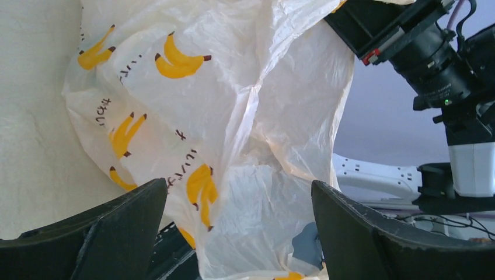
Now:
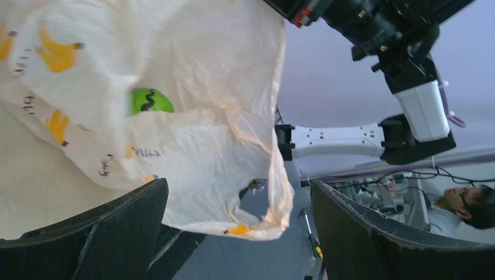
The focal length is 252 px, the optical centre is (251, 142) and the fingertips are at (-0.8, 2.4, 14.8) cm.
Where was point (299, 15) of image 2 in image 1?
[368, 53]
